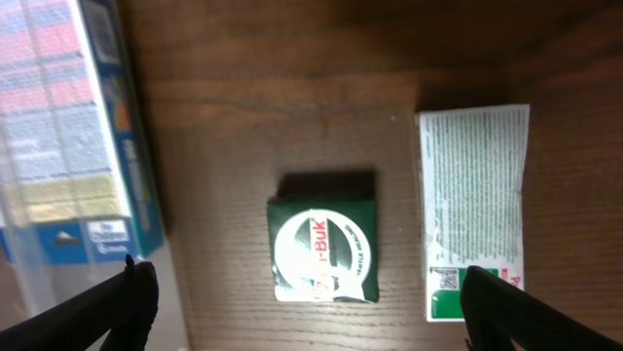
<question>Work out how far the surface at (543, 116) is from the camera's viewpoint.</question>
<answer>It's roughly 172 mm from the lens.</answer>
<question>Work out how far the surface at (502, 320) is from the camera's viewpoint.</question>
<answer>It's roughly 75 mm from the lens.</answer>
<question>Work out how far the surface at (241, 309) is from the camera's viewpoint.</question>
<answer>It's roughly 229 mm from the lens.</answer>
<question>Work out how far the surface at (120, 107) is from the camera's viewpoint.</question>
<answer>It's roughly 191 mm from the lens.</answer>
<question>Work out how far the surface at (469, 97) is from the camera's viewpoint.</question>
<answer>It's roughly 176 mm from the lens.</answer>
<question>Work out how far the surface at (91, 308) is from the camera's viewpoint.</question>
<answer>It's roughly 70 mm from the lens.</answer>
